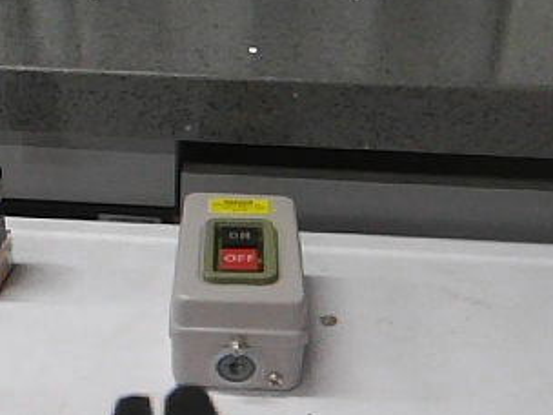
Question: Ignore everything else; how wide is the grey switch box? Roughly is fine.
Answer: Around 0.06 m across.

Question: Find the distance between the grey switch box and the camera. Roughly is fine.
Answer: Maybe 0.38 m.

